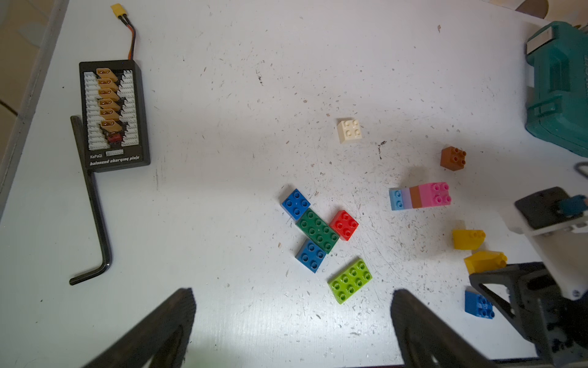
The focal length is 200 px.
Input: Versus the dark green long brick seen at 311,224, is the hex key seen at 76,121 further right or further left in the image? Return JSON.
Output: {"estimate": "left"}
Input: Which way along the image's horizontal axis does the blue square seen at 295,205 need to go to meet the hex key? Reply with left or right. Return JSON.
Output: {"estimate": "left"}
Input: The red square seen at 344,224 is the target. Which way does the hex key have to move in the image to reach it, right or left? Return JSON.
Output: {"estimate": "right"}
Input: Would you say the blue square seen at 295,205 is wider than 2.7 inches? Return JSON.
Output: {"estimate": false}
